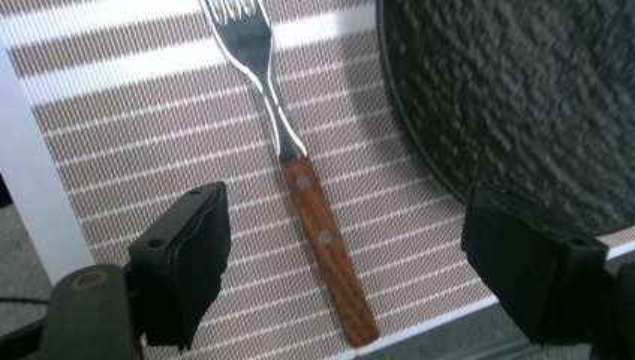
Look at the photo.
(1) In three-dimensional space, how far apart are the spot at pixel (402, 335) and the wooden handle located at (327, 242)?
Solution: 7.4 cm
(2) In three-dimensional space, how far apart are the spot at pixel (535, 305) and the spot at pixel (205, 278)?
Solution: 7.4 cm
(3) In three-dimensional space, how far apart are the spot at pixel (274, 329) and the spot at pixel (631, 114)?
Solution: 21.6 cm
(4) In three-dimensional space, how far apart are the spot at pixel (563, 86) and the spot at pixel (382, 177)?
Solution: 10.3 cm
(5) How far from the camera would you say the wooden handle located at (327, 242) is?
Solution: 15.6 cm
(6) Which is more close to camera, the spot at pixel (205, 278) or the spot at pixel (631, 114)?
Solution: the spot at pixel (205, 278)
